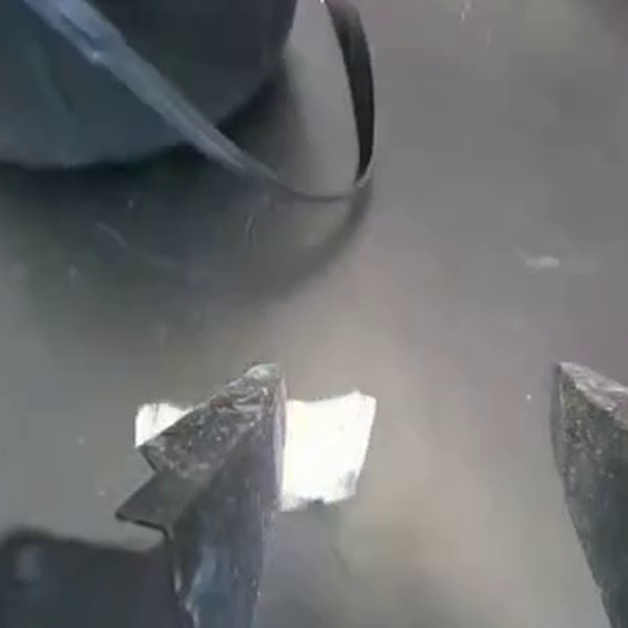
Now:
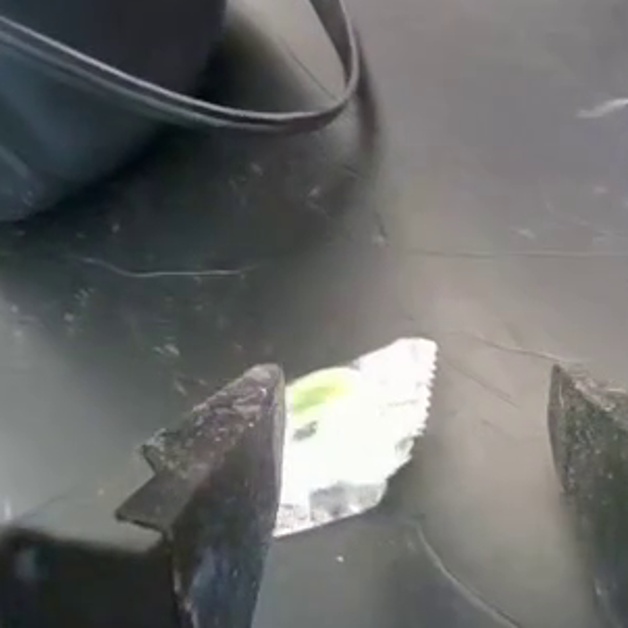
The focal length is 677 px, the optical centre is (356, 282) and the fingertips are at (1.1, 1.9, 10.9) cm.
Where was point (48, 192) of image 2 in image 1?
[84, 159]
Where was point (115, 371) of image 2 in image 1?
[105, 338]
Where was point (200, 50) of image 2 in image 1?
[251, 85]
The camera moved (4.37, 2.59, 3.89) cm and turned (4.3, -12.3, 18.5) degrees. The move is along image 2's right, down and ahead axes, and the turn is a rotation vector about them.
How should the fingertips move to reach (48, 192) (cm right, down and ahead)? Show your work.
Match in image 1: (84, 159)
Lens distortion: small
Without the rotation = (84, 159) rotated by (-4.3, 12.3, -18.5) degrees = (226, 280)
Parallax in x = 226 − 48 = 178 px
Pixels from centre = 226 − 356 = -130 px
Depth = (focal length × move right − pixels from centre × move ahead) / parallax = (677 × 4.37 − (-130) × 3.89) / 178 = (2958.49 − (-505.7)) / 178 = 3464.19 / 178 = 19.5 cm
Right of the camera = (x − centre x) × depth / focal length = (48 − 356) × 19.5 / 677 = -8.9 cm
Down from the camera = (y − centre y) × depth / focal length = (192 − 282) × 19.5 / 677 = -2.6 cm
From the fingertips = (right, down, depth) − fingertips = (-8.9, -2.6, 19.5) − (1.1, 1.9, 10.9) = (-10.0, -4.5, 8.6) cm
Would the fingertips close on that exact spot? no
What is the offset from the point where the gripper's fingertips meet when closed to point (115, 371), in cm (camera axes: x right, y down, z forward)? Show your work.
Match in image 1: (105, 338)
Lens distortion: small
Without the rotation = (105, 338) rotated by (-4.3, 12.3, -18.5) degrees = (293, 436)
Parallax in x = 293 − 115 = 178 px
Pixels from centre = 293 − 356 = -63 px
Depth = (focal length × move right − pixels from centre × move ahead) / parallax = (677 × 4.37 − (-63) × 3.89) / 178 = (2958.49 − (-245.07)) / 178 = 3203.56 / 178 = 18.0 cm
Right of the camera = (x − centre x) × depth / focal length = (115 − 356) × 18.0 / 677 = -6.4 cm
Down from the camera = (y − centre y) × depth / focal length = (371 − 282) × 18.0 / 677 = 2.4 cm
From the fingertips = (right, down, depth) − fingertips = (-6.4, 2.4, 18.0) − (1.1, 1.9, 10.9) = (-7.5, 0.5, 7.1) cm
Would the fingertips close on that exact spot? no
